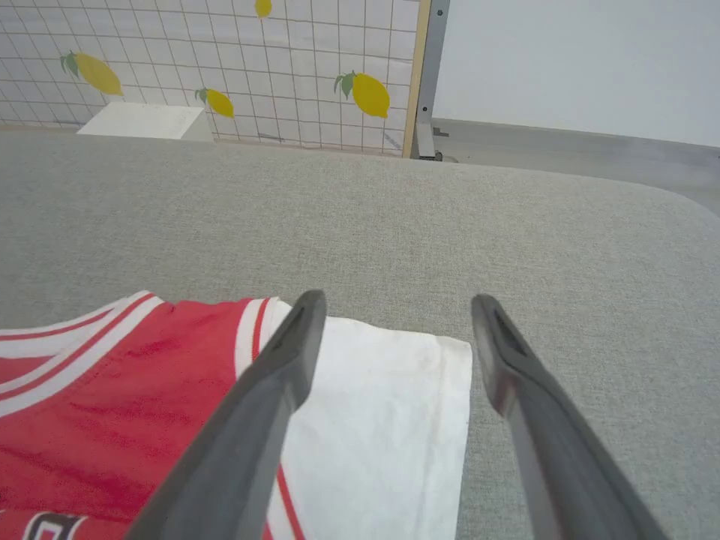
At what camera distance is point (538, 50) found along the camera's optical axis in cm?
81.8

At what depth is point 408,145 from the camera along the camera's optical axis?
859mm

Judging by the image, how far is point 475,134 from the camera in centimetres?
99.8

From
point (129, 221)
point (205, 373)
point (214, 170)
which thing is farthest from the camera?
point (214, 170)

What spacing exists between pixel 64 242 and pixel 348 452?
24.0 cm

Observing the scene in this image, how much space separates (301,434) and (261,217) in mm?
168

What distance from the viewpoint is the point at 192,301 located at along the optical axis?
0.22 meters

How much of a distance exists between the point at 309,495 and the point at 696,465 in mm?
207

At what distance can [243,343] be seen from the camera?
0.20m

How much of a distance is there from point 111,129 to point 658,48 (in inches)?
47.58

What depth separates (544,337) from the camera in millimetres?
226

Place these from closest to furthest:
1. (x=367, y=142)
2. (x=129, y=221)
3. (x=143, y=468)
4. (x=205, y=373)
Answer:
(x=143, y=468), (x=205, y=373), (x=129, y=221), (x=367, y=142)

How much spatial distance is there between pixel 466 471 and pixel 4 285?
29.3cm

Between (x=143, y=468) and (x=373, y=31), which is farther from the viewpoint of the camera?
(x=373, y=31)

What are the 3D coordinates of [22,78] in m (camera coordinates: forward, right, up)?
(0.824, -0.740, 0.421)

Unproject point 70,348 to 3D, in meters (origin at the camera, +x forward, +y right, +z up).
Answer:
(0.198, -0.150, -0.041)

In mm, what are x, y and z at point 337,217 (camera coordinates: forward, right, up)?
(292, -17, 41)

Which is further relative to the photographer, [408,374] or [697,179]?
[697,179]

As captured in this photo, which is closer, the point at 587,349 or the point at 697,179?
the point at 587,349

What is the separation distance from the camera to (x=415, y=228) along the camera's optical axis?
0.29m

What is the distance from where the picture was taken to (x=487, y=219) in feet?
0.98

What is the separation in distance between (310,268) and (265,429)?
0.617 feet

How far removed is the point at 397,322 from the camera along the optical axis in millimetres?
226
